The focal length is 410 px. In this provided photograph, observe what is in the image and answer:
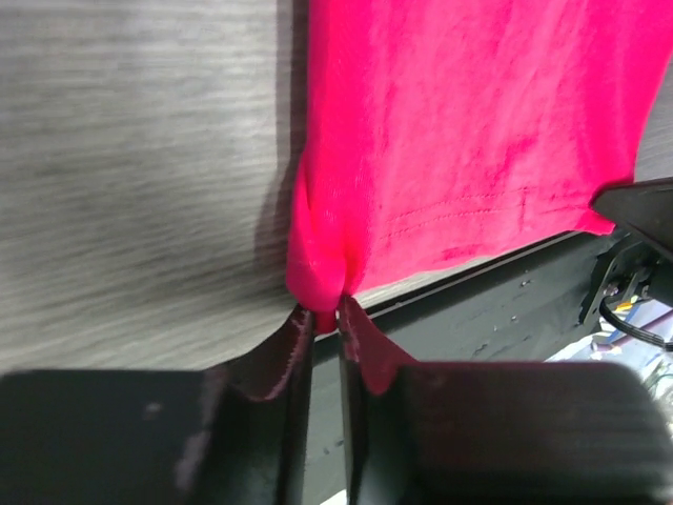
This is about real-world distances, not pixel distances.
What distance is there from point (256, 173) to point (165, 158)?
0.024 metres

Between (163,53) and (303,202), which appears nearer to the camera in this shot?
(163,53)

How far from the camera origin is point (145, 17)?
0.085 meters

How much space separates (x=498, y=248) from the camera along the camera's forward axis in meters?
0.189

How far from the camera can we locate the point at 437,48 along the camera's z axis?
0.404 feet

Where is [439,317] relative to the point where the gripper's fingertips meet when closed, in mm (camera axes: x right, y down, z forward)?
(53, 12, 54)

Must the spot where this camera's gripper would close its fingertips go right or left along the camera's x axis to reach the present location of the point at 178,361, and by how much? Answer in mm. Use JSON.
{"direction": "left", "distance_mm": 47}

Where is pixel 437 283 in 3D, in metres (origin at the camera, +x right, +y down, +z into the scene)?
(0.048, 0.014, 0.196)

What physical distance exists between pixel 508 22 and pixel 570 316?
0.813 feet

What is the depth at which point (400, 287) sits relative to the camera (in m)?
0.178

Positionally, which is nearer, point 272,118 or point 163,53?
point 163,53

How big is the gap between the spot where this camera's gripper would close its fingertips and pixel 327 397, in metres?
0.052

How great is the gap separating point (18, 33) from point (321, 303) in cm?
9.7

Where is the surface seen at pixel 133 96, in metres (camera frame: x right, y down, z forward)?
(-0.045, -0.035, 0.090)

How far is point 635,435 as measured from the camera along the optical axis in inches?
1.23

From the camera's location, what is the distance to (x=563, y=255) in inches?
10.05

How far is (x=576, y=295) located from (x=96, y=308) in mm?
307

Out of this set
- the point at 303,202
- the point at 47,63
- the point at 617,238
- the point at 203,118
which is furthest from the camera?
the point at 617,238

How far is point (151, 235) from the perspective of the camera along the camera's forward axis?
0.106 metres

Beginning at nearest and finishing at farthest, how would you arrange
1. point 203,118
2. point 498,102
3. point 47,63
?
point 47,63 → point 203,118 → point 498,102

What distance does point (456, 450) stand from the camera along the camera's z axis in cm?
3.1

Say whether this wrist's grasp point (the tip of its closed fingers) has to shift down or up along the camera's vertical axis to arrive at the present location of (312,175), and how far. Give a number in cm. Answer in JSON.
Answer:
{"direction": "up", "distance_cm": 4.1}

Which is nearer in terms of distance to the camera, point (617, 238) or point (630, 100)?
point (630, 100)

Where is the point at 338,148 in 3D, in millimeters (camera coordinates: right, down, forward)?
(0, -30, 117)

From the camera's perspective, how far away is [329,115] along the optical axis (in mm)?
111

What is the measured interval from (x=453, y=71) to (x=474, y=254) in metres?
0.080

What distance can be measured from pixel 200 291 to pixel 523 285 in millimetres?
190
